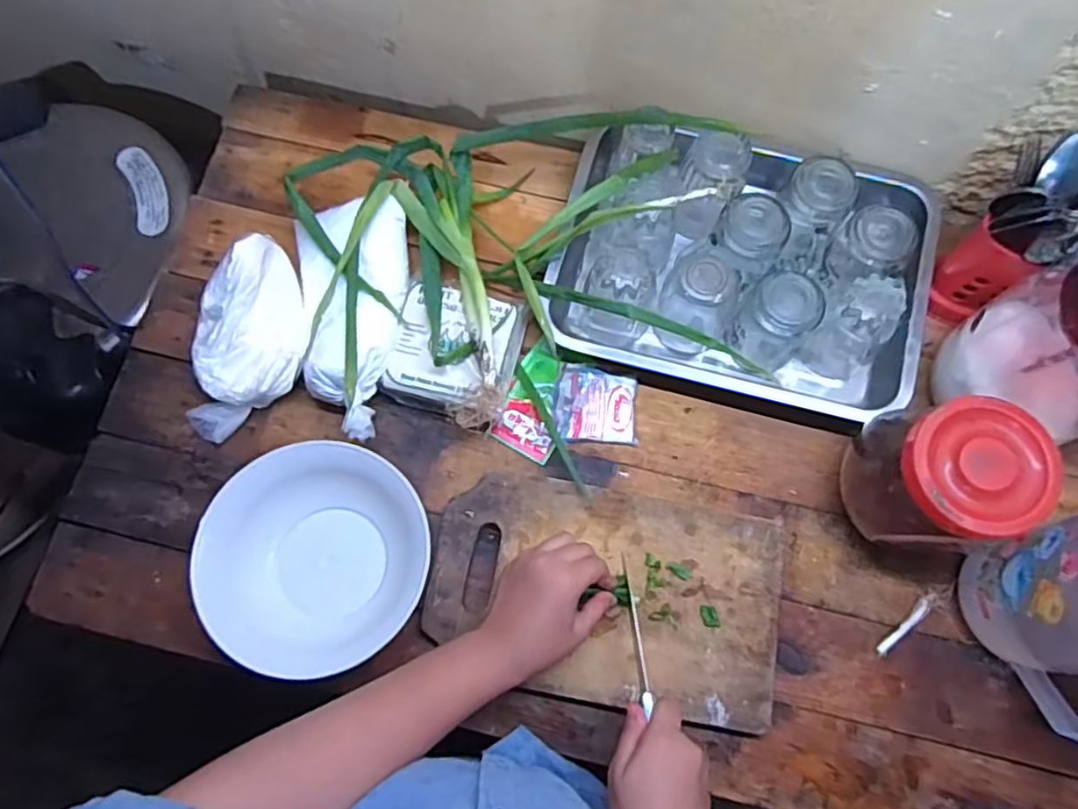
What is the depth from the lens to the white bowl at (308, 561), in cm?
57.8
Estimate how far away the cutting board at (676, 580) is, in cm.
58.4
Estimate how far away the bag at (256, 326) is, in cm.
61.6
